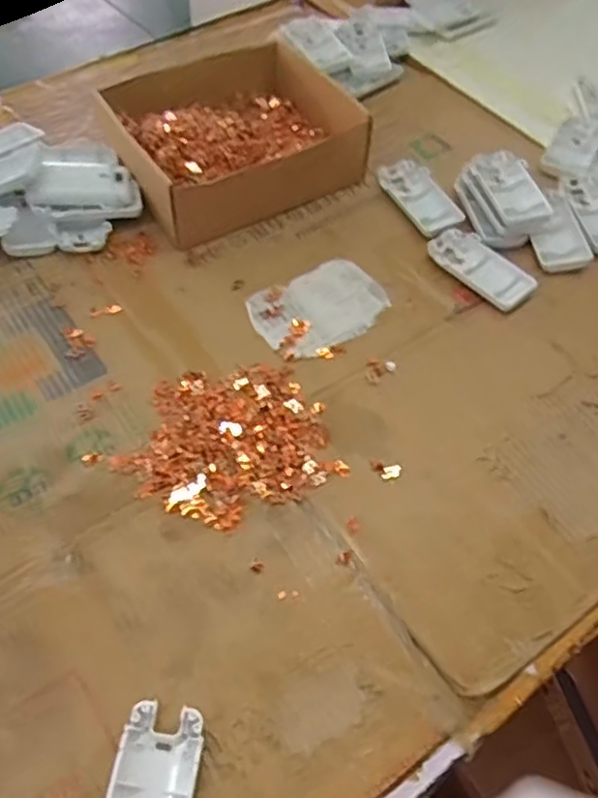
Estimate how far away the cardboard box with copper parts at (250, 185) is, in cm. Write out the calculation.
Edge pixels: (143, 195), (366, 109)
Actual span ≈ 23.4 cm
Span in the image = √((366 − 143)² + (195 − 109)²) = 239 px
Focal length ≈ 680 px
Distance = focal length × actual span ÷ span in the image = 680 × 23.4 ÷ 239 = 66.6 cm
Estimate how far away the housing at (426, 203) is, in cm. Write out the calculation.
Edge pixels: (392, 163), (446, 230)
Actual span ≈ 8.3 cm
Span in the image = √((446 − 392)² + (230 − 163)²) = 86 px
Distance = focal length × actual span ÷ span in the image = 680 × 8.3 ÷ 86 = 65.6 cm
